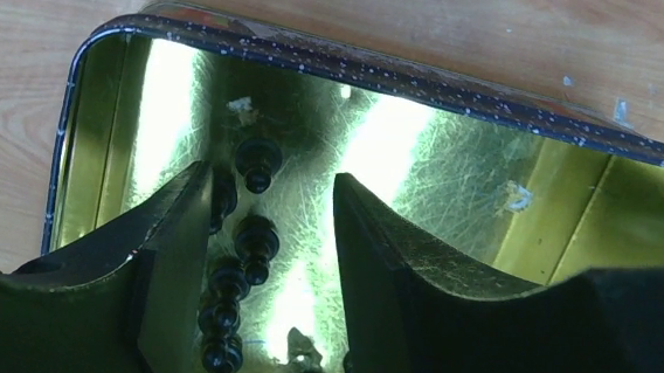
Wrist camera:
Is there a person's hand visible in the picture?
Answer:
No, there is no hand in view.
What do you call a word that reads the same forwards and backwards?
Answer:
A palindrome
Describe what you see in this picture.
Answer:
Two dark gripper fingers reach over a shiny, scratched yellow-green tray with a dark speckled rim, which holds several small black objects that look like chess pawns and sits on a wood-look surface.
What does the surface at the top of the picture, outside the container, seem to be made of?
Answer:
Wood or wood-look material
State whether the yellow-green tray seen at (75, 82) appears left or right of the gripper. Answer in JSON.
Answer:
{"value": "left"}
